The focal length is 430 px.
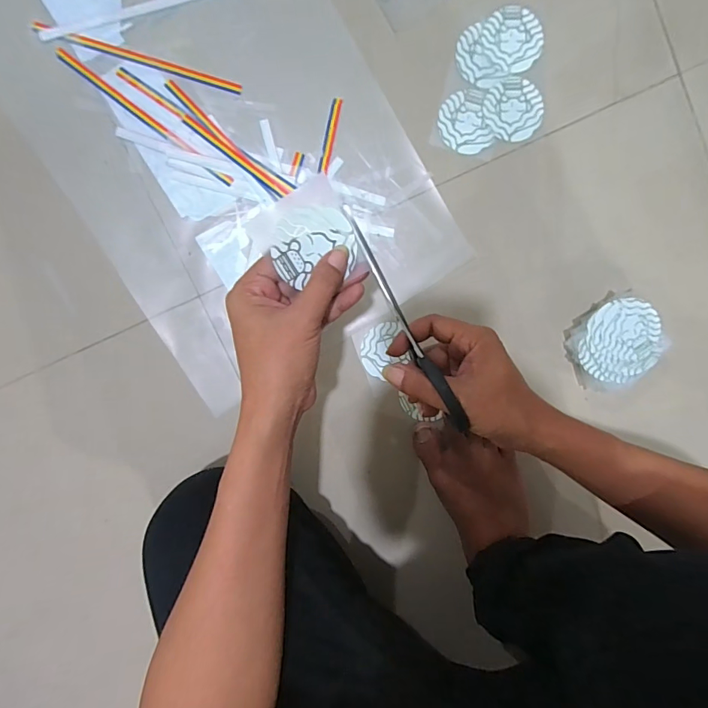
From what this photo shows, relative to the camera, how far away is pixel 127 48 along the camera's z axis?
0.463 m

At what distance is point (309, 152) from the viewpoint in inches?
19.04

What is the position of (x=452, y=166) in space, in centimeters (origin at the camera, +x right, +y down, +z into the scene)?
(11.1, -21.1, 48.9)

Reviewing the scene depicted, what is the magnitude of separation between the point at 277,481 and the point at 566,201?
0.440 meters

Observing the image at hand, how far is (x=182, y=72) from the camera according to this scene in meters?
0.468

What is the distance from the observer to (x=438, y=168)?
48.8cm

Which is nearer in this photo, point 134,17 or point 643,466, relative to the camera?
point 643,466

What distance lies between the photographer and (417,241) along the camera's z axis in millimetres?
498

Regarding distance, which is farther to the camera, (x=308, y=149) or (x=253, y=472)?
(x=308, y=149)

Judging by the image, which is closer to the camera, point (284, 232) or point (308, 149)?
point (284, 232)

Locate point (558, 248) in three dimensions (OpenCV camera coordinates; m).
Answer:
(0.240, -0.123, 0.509)

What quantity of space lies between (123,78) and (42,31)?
3.53 inches

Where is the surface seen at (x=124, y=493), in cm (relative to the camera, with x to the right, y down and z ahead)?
(-27.9, 17.0, 52.8)

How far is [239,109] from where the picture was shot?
0.475 metres

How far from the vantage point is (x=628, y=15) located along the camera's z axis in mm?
480

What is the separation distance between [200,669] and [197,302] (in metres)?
0.345

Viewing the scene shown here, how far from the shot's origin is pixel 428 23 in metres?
0.473

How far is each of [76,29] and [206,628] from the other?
587 millimetres

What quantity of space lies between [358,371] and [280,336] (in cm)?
20.8

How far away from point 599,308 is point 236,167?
0.433m

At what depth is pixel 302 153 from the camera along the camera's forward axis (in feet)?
1.584
